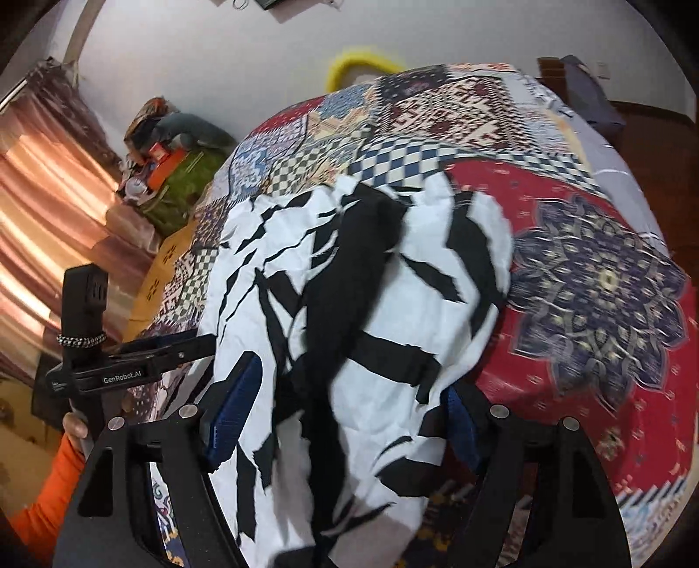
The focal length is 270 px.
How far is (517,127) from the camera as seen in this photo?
24.2cm

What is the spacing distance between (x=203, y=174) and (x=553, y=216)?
5.565ft

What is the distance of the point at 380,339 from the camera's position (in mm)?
123

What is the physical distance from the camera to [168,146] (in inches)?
46.28

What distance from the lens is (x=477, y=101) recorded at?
286 millimetres

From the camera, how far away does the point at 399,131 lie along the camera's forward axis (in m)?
0.347

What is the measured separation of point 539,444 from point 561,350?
0.052 metres

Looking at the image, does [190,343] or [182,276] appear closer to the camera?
[190,343]

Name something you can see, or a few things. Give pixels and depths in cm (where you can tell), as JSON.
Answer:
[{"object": "garment", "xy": [349, 306], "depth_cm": 12.8}, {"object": "orange sleeve", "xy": [39, 502]}]

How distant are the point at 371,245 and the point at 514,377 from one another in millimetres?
93

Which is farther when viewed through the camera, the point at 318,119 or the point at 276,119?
the point at 276,119

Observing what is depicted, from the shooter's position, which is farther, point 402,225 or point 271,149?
point 271,149

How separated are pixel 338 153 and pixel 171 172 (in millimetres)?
1400

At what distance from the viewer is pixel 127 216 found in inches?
54.97

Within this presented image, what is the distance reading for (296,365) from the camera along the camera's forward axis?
12.7cm

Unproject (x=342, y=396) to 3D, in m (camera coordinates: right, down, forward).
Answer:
(0.000, 0.049, 0.119)

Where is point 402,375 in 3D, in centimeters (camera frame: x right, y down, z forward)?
(2.6, 3.7, 11.0)

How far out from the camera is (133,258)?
1382 mm
